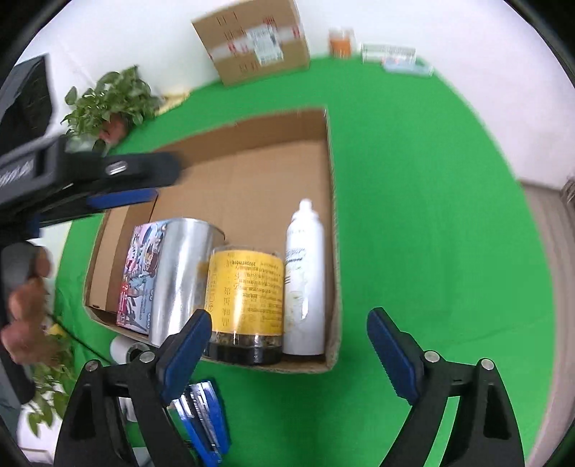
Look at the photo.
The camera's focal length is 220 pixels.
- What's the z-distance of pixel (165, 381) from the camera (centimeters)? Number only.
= 6
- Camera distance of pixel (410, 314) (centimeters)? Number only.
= 19
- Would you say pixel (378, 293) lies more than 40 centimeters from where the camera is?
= Nope.
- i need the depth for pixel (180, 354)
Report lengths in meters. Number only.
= 0.08
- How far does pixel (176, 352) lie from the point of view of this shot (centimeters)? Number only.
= 7
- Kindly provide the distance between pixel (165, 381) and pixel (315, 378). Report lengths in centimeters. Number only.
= 18
